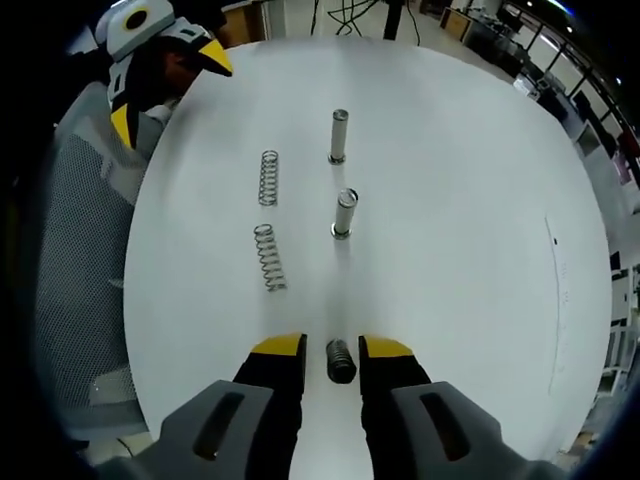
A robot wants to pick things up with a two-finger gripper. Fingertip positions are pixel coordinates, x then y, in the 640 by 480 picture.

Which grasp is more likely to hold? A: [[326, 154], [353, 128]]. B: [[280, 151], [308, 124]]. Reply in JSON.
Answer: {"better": "A", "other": "misses"}

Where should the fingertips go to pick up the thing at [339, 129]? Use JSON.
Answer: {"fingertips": [[318, 128], [358, 153]]}

